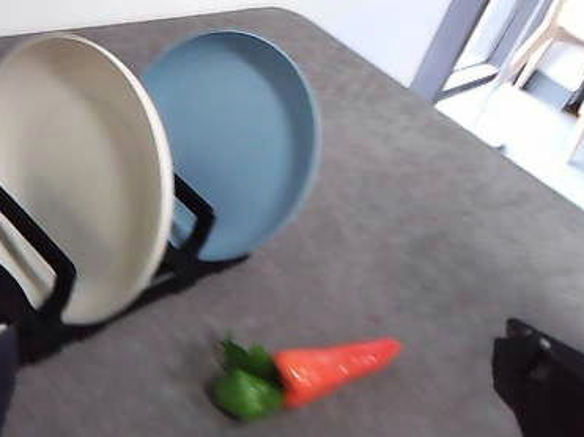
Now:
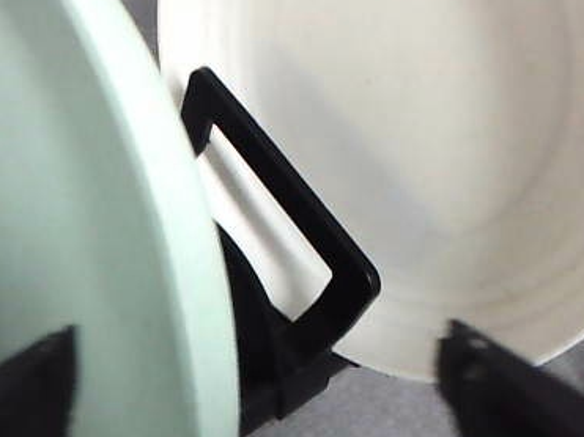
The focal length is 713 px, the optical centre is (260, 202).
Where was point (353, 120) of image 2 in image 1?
[70, 203]
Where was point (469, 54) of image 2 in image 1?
[110, 166]
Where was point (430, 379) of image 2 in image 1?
[101, 315]
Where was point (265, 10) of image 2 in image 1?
[27, 154]
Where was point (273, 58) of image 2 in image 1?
[32, 178]
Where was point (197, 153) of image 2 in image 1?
out of view
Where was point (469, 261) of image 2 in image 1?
[116, 257]
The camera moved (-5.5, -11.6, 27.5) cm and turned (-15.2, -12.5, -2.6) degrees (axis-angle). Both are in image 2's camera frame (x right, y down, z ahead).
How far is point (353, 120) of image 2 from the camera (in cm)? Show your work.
In image 1: (70, 203)
Lens distortion: small
With the camera's turn undone = (70, 203) rotated by (15.2, 12.5, 2.6) degrees = (231, 7)
Parallax in x = 231 - 353 = -122 px
Pixels from centre = 231 - 260 = -29 px
Depth = (focal length * move right - pixels from centre * move ahead) / parallax = (713 * (-5.5) - (-29) * 27.5) / (-122) = (-3921.5 - (-797.5)) / (-122) = -3124 / (-122) = 25.6 cm
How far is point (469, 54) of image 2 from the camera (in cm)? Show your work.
In image 1: (110, 166)
Lens distortion: small
With the camera's turn undone = (110, 166) rotated by (15.2, 12.5, 2.6) degrees = (271, -32)
Parallax in x = 271 - 469 = -198 px
Pixels from centre = 271 - 260 = 11 px
Depth = (focal length * move right - pixels from centre * move ahead) / parallax = (713 * (-5.5) - 11 * 27.5) / (-198) = (-3921.5 - 302.5) / (-198) = -4224 / (-198) = 21.3 cm
